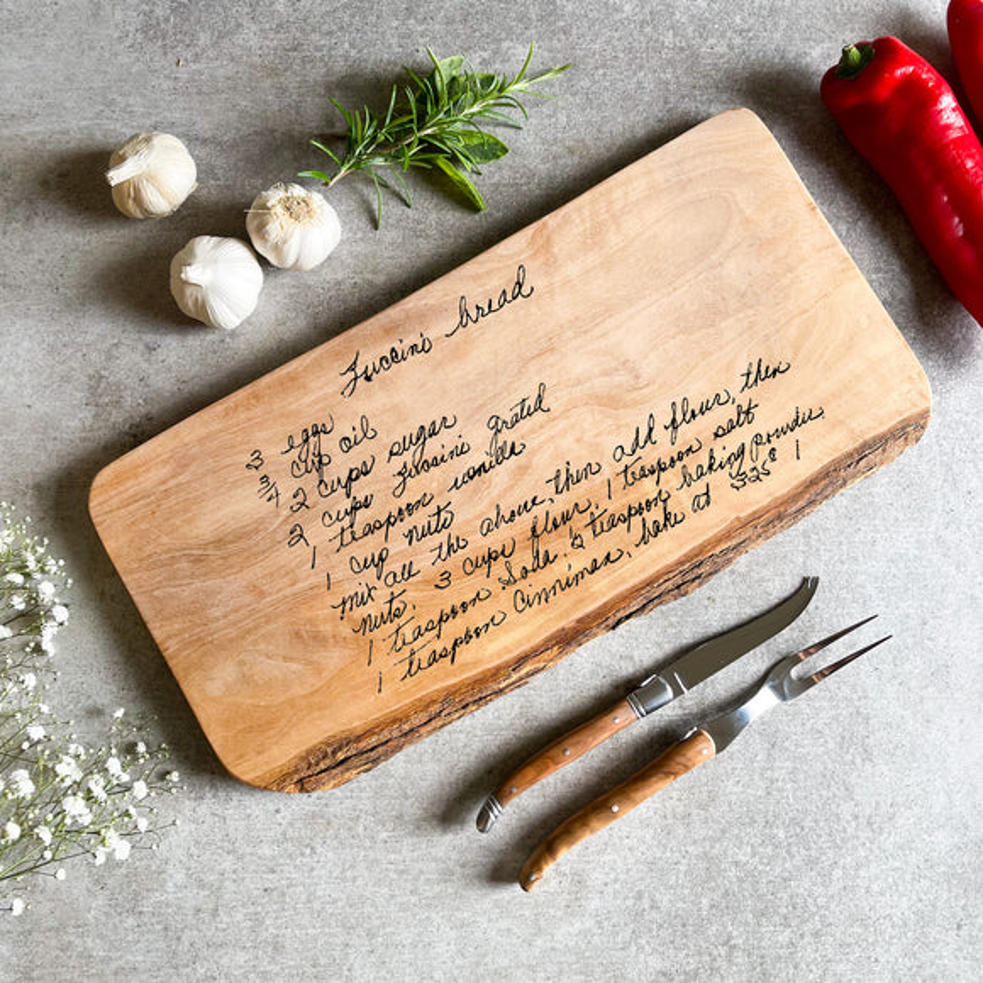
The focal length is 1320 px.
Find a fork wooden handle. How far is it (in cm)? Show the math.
Pixel: (617, 804)
Edges: (519, 875), (709, 736)
Apparent span = sqrt((709 - 519)^2 + (875 - 736)^2) = 235 px
Real span ≈ 13.3 cm
Depth = focal length * real span / apparent span = 1320 * 13.3 / 235 = 74.7 cm
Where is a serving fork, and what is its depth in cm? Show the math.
Pixel: (688, 751)
Edges: (519, 877), (875, 616)
Apparent span = sqrt((875 - 519)^2 + (877 - 616)^2) = 441 px
Real span ≈ 24.9 cm
Depth = focal length * real span / apparent span = 1320 * 24.9 / 441 = 74.5 cm
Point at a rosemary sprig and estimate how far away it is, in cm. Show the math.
Pixel: (433, 127)
Edges: (300, 175), (568, 66)
Apparent span = sqrt((568 - 300)^2 + (175 - 66)^2) = 289 px
Real span ≈ 16.4 cm
Depth = focal length * real span / apparent span = 1320 * 16.4 / 289 = 74.9 cm
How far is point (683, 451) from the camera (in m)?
0.74
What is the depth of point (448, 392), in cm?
73.8
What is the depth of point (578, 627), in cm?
73.2
